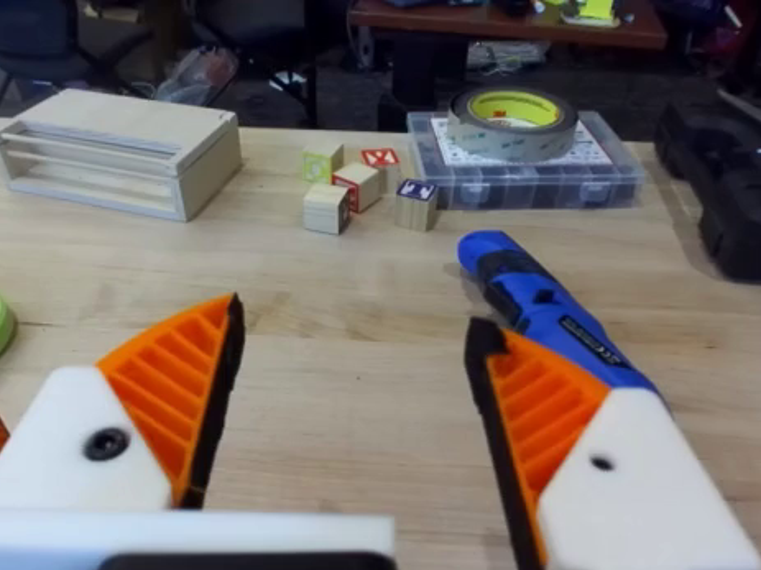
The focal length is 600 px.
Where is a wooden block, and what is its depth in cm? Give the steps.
Pixel: (359, 178)
Edges: (347, 164), (373, 202)
Size in the image = √((373 - 347)² + (202 - 164)²) = 46 px
Physical size ≈ 3.9 cm
Distance = focal length · physical size / size in the image = 600 · 3.9 / 46 = 50.9 cm
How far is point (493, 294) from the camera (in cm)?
40.5
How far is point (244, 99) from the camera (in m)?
2.891
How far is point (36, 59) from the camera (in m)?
1.986
